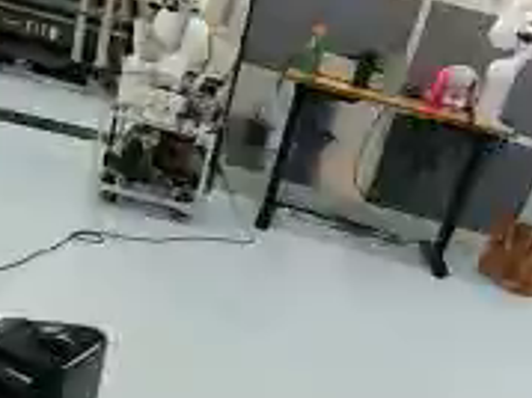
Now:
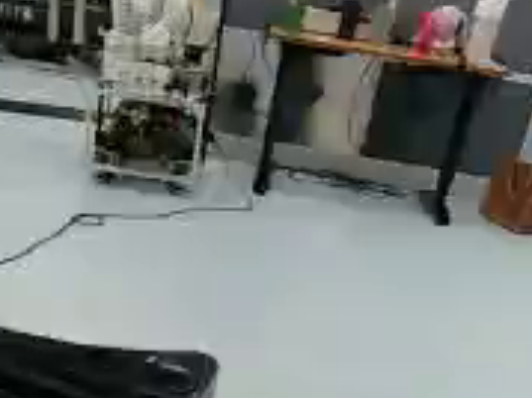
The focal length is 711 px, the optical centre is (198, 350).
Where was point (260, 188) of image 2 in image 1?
[262, 223]
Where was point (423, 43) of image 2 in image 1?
[435, 98]
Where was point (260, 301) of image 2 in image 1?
[248, 333]
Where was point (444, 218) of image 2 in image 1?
[441, 270]
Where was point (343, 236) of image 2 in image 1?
[339, 277]
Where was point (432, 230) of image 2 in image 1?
[429, 280]
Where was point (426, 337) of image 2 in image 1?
[410, 384]
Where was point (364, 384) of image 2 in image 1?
out of view
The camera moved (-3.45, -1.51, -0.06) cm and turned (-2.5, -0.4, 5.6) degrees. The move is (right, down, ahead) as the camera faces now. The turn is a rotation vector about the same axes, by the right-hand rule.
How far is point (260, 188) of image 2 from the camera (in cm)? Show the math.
Same point in image 1: (262, 223)
Lens distortion: small
Corrected for the turn = (262, 223) rotated by (2.5, 0.4, -5.6) degrees = (253, 185)
Shift in x = 253 - 260 = -7 px, too small to triangulate
Depth ≈ 351.0 cm
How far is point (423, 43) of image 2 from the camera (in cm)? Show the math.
Same point in image 1: (435, 98)
Lens distortion: small
Corrected for the turn = (435, 98) rotated by (2.5, 0.4, -5.6) degrees = (417, 39)
Shift in x = 417 - 423 = -6 px, too small to triangulate
Depth ≈ 323.1 cm
